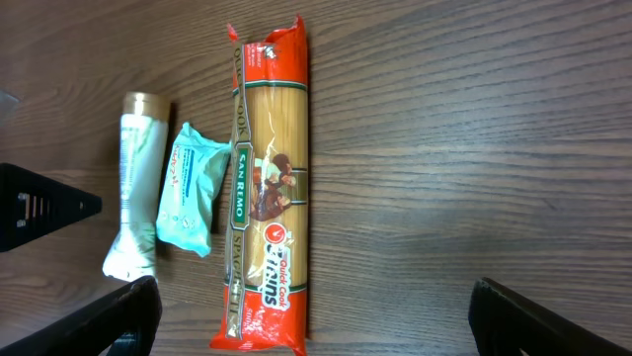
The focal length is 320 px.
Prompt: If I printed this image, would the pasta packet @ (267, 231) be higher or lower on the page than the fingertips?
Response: higher

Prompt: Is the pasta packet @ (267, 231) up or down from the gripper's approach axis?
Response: down

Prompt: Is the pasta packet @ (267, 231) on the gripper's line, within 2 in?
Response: no

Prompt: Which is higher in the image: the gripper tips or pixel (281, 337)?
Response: the gripper tips

